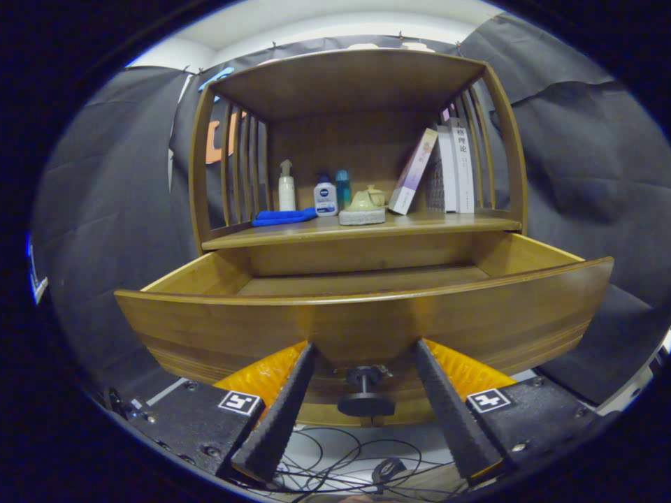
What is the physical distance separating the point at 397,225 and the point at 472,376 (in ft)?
0.863

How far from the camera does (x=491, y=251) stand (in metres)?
0.339

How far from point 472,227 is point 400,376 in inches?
9.90

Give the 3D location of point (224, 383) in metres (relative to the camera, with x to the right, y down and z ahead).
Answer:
(-0.059, 0.073, 0.082)

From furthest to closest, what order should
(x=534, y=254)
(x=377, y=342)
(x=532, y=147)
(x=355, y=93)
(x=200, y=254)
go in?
(x=532, y=147) → (x=355, y=93) → (x=200, y=254) → (x=534, y=254) → (x=377, y=342)

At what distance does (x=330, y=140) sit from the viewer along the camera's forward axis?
592 mm

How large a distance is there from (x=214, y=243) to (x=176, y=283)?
11.2 centimetres

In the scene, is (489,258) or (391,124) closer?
(489,258)

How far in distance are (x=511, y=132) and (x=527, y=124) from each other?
2.252 ft

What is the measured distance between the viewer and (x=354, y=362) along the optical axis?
0.140m

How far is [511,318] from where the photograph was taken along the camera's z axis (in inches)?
4.68

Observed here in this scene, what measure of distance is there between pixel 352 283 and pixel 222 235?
0.902 feet

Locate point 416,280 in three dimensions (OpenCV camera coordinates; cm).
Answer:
(14.7, 6.1, 39.0)

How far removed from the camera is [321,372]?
147mm

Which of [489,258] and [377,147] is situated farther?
[377,147]

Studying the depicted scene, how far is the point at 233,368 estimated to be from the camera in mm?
159

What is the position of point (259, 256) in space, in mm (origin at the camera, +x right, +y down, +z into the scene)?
(-168, 11, 478)

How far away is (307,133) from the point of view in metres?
0.591

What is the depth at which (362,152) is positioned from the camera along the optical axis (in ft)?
1.943

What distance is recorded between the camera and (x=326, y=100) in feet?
1.520

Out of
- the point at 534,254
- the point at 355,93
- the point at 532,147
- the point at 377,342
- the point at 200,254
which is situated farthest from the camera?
the point at 532,147

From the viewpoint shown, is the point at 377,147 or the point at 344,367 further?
the point at 377,147

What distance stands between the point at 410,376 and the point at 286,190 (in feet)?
1.918
